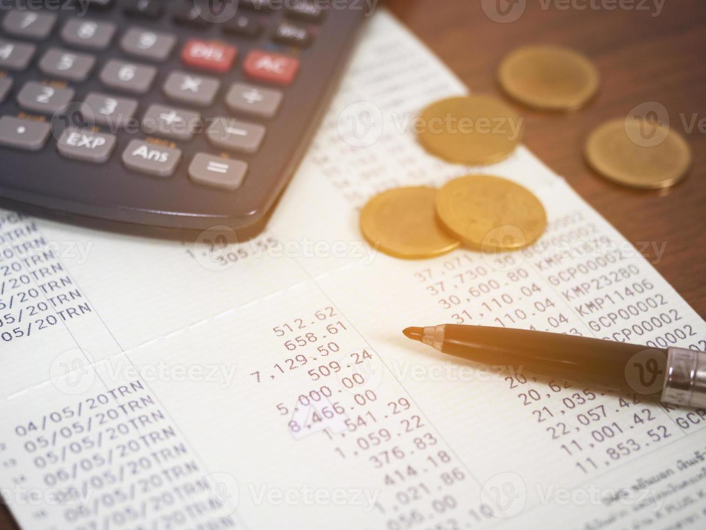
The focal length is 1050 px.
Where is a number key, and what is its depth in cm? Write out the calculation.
Position in the image: (44, 97)
Edge pixels: (17, 97), (73, 98)
Size in pixels = √((73 - 17)² + (98 - 97)²) = 56 px
Actual size ≈ 1.1 cm
Distance = focal length · actual size / size in pixels = 1050 · 1.1 / 56 = 20.6 cm
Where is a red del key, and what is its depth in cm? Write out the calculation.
Position in the image: (208, 55)
Edge pixels: (181, 52), (234, 59)
Size in pixels = √((234 - 181)² + (59 - 52)²) = 53 px
Actual size ≈ 1.1 cm
Distance = focal length · actual size / size in pixels = 1050 · 1.1 / 53 = 21.8 cm
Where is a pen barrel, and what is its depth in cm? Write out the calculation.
Position in the image: (563, 356)
Edge pixels: (444, 337), (664, 373)
Size in pixels = √((664 - 444)² + (373 - 337)²) = 223 px
Actual size ≈ 4.0 cm
Distance = focal length · actual size / size in pixels = 1050 · 4.0 / 223 = 18.8 cm
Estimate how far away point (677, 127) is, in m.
0.23
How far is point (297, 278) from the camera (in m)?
0.21
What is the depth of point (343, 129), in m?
0.23
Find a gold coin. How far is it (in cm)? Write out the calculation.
Position in the image: (491, 212)
Edge pixels: (437, 198), (545, 227)
Size in pixels = √((545 - 437)² + (227 - 198)²) = 112 px
Actual size ≈ 2.3 cm
Distance = focal length · actual size / size in pixels = 1050 · 2.3 / 112 = 21.6 cm
